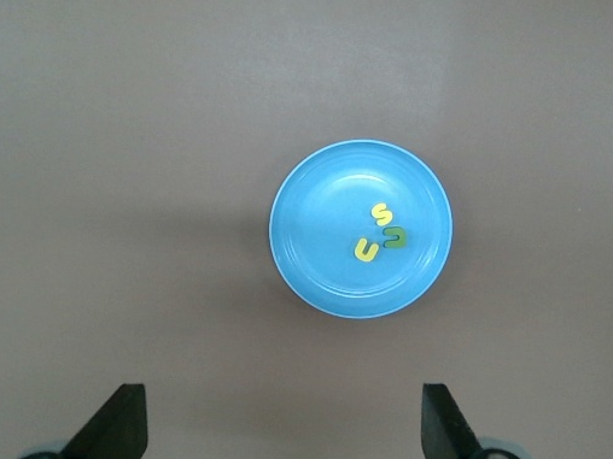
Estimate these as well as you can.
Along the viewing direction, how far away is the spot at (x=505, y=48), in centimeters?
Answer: 48.6 centimeters
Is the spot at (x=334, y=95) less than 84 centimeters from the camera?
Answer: Yes
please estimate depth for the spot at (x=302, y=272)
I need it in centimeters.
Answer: 52.3 centimeters
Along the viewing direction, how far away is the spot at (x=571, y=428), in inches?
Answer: 22.5 inches
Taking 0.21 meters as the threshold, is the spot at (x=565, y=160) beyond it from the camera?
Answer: Yes
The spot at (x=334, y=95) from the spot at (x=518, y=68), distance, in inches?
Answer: 7.8 inches
